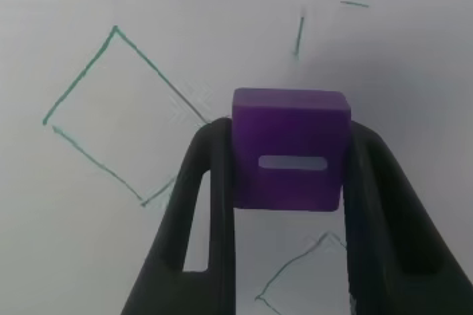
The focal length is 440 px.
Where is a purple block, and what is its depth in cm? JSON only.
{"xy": [288, 122], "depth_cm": 10.8}
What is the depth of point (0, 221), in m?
0.18
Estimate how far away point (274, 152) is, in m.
0.11
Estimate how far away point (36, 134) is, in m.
0.16
